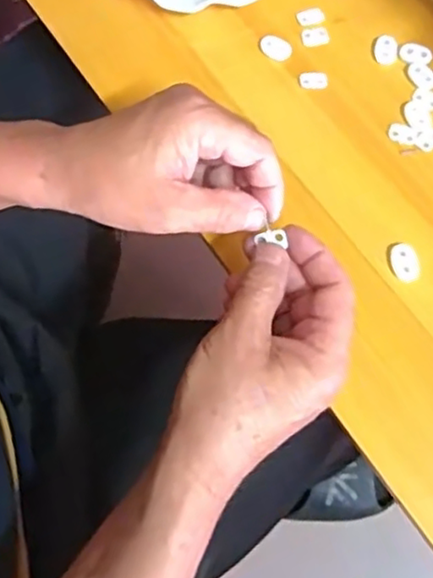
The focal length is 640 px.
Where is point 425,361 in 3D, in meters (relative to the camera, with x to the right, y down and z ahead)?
(0.126, 0.040, 0.399)

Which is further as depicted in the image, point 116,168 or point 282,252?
point 282,252

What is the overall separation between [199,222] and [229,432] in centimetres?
10.2

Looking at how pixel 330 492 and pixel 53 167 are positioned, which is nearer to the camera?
pixel 53 167

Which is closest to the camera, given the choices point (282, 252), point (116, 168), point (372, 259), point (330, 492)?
point (116, 168)

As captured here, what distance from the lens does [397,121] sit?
43.1cm

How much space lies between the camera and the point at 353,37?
44.5 cm

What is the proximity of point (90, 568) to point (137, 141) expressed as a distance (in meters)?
0.20

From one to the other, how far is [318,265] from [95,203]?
0.12 meters

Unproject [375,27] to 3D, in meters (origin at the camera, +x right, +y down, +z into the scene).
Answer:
(0.118, -0.193, 0.444)

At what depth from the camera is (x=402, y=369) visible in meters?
0.40

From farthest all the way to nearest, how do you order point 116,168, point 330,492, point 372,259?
point 330,492
point 372,259
point 116,168

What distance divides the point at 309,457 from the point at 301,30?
12.42 inches

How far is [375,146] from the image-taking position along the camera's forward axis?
42.8 cm

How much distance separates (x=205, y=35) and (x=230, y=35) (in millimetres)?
19

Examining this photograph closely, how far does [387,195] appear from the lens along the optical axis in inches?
16.59

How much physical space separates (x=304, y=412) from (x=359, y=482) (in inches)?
20.77

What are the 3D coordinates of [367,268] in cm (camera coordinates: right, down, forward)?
(9.6, -1.5, 41.2)

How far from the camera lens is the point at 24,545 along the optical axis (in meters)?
0.44

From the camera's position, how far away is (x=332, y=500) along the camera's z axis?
81.1 cm

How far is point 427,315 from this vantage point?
40.3 centimetres

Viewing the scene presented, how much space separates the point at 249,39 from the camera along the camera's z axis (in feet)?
1.48
